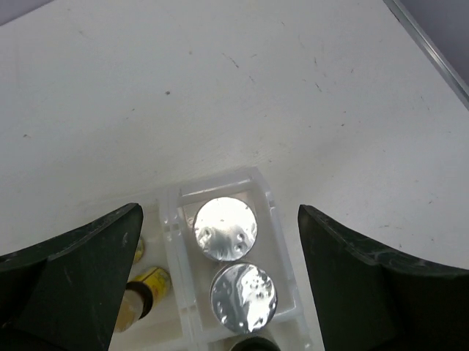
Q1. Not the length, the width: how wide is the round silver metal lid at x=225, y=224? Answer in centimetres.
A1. 5.5 centimeters

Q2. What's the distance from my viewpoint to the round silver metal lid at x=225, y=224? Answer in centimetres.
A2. 25.1 centimeters

